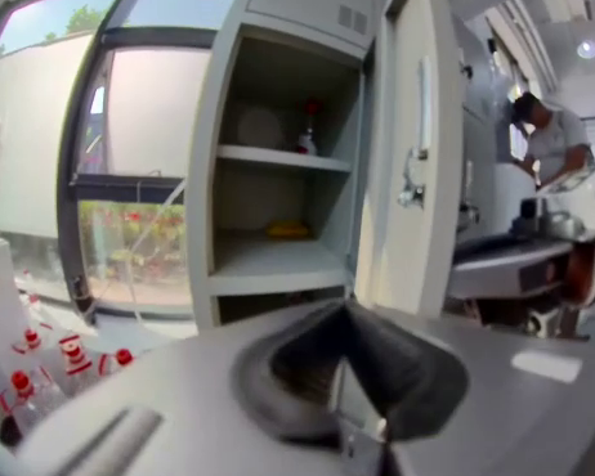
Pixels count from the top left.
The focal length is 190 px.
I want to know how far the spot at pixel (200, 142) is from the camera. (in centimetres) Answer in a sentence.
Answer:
From the lens, the spot at pixel (200, 142) is about 24.7 cm away.
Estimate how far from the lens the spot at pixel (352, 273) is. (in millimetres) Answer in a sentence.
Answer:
The depth of the spot at pixel (352, 273) is 360 mm.
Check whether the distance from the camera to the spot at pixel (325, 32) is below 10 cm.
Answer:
No.
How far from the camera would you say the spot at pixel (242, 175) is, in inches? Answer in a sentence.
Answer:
The spot at pixel (242, 175) lies at roughly 24.1 in from the camera.
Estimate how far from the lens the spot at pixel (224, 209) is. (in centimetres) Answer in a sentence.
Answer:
Measured from the camera, the spot at pixel (224, 209) is 62.2 cm away.
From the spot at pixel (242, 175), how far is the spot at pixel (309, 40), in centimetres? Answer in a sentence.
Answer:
The Euclidean distance from the spot at pixel (242, 175) to the spot at pixel (309, 40) measures 44.1 cm.
